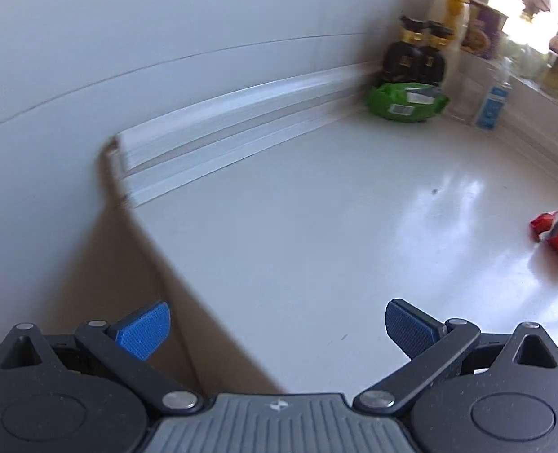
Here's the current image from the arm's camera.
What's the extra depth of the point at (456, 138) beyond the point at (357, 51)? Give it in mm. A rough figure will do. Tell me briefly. By about 83 millimeters.
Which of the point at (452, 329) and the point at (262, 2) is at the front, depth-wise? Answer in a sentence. The point at (452, 329) is the nearer one.
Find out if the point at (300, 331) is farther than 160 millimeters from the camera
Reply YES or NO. YES
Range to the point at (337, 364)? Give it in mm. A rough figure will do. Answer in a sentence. It's roughly 202 millimeters from the lens.
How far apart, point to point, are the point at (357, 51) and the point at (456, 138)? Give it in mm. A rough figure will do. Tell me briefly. About 208 millimeters, straight-line.
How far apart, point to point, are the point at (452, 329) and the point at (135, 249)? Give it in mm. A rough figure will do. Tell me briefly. Approximately 277 millimeters.
